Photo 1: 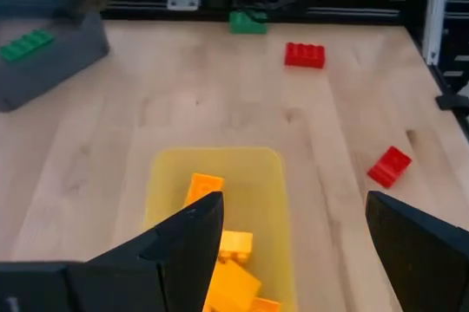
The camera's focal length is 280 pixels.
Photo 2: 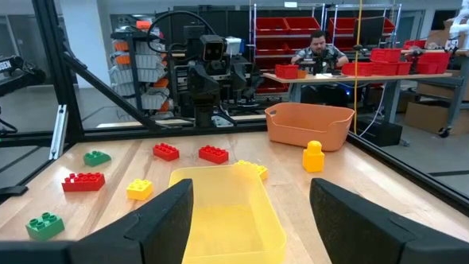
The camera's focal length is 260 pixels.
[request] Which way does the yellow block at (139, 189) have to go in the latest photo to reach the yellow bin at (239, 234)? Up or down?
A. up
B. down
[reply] B.
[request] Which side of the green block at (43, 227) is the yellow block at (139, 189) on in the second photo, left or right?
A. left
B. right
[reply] B.
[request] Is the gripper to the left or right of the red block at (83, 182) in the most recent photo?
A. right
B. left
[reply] A.
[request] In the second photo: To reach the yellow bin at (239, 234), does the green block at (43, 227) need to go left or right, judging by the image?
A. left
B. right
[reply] B.
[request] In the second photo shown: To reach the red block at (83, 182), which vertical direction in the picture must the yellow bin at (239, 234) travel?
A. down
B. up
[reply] B.
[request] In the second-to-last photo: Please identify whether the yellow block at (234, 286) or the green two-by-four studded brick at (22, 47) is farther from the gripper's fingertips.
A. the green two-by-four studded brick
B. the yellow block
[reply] A.
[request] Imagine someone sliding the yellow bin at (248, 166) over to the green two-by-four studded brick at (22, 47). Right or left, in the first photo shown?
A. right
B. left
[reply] B.
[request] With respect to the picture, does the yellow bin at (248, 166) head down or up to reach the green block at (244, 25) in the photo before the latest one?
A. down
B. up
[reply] B.
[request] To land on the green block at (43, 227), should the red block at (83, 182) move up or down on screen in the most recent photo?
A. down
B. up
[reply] A.
